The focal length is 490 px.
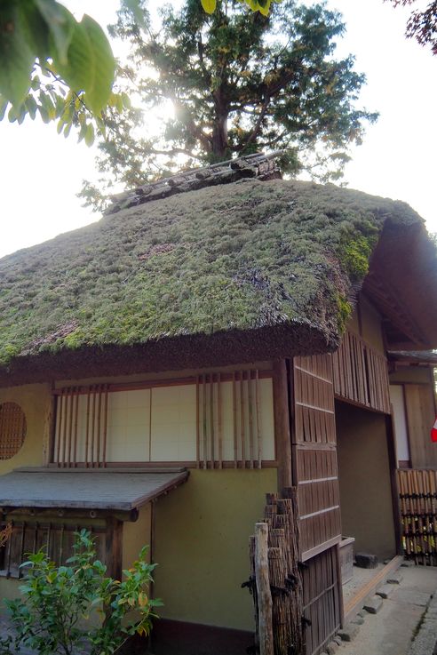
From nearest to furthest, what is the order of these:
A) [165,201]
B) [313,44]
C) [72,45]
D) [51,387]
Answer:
[72,45], [51,387], [165,201], [313,44]

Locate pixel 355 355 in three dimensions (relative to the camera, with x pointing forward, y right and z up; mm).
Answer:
(6422, 1794, -360)

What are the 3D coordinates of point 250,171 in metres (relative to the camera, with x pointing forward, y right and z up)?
(7.16, 0.47, 2.27)

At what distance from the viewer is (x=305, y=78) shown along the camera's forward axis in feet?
41.5

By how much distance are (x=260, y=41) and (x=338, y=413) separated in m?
9.75

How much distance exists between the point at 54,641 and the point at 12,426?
327 cm

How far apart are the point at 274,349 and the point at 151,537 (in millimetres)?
2088

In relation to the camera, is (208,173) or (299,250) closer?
(299,250)

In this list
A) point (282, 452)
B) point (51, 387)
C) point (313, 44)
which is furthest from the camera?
point (313, 44)

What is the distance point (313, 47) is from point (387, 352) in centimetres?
841

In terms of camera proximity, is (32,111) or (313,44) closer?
(32,111)

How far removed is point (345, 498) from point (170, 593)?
4.60m

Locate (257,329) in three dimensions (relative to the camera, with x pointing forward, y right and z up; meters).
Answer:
(3.59, 0.28, -0.01)

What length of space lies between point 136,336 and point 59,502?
4.57ft

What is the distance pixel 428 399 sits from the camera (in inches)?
379

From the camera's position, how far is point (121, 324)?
14.0 feet

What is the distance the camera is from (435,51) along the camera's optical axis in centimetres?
641

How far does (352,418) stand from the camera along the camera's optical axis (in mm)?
8266

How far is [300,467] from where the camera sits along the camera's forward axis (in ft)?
13.7

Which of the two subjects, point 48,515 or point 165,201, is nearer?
point 48,515

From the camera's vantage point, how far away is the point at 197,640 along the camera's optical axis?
158 inches

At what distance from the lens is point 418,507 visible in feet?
25.8

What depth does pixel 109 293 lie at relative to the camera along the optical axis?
4883 mm
